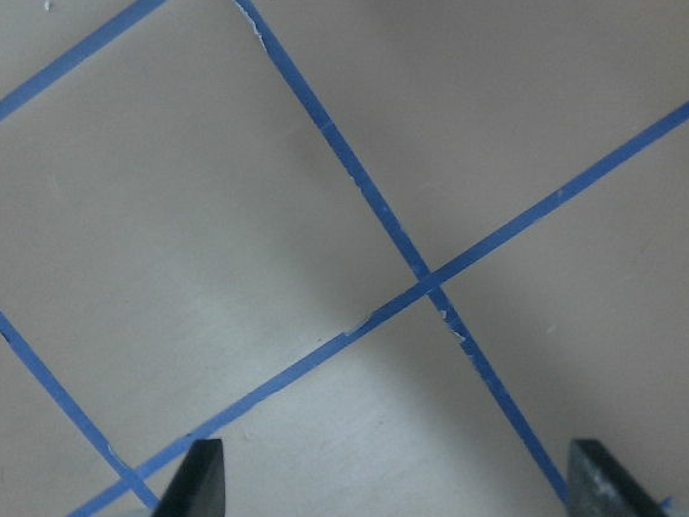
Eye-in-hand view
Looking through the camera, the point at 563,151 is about 15.8 inches away.
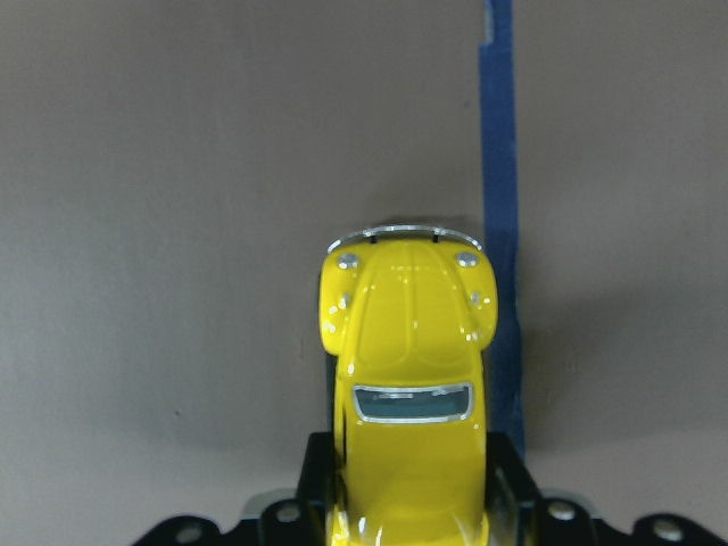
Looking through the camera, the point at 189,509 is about 6.6 inches away.
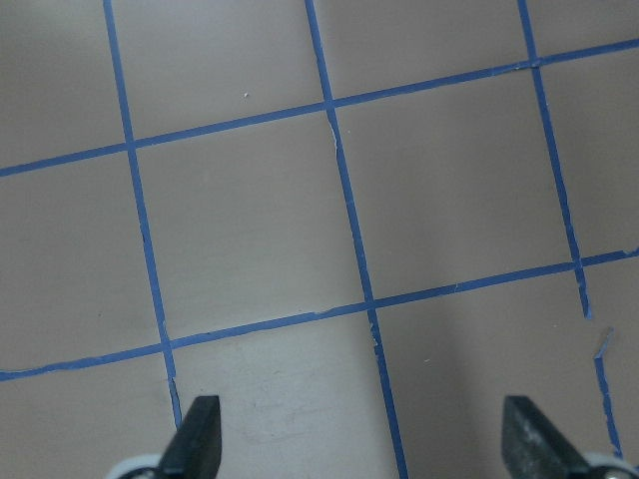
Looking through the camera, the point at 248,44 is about 21.6 inches away.
